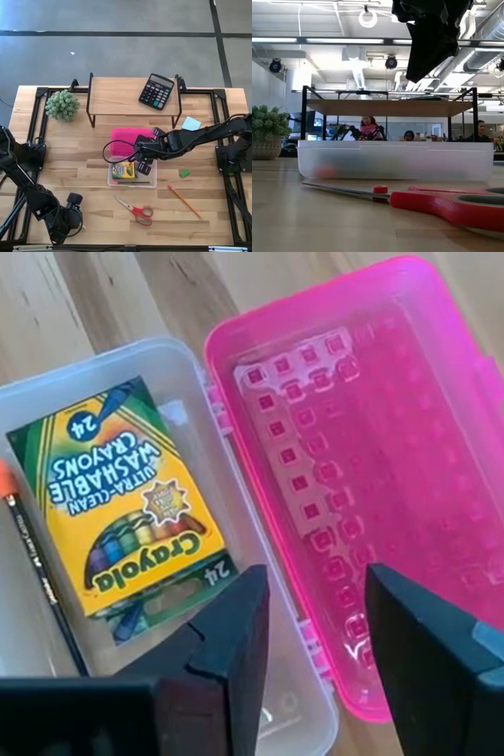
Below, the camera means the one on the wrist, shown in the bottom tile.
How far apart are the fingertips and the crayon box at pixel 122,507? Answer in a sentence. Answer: The separation between the fingertips and the crayon box at pixel 122,507 measures 13.7 cm.
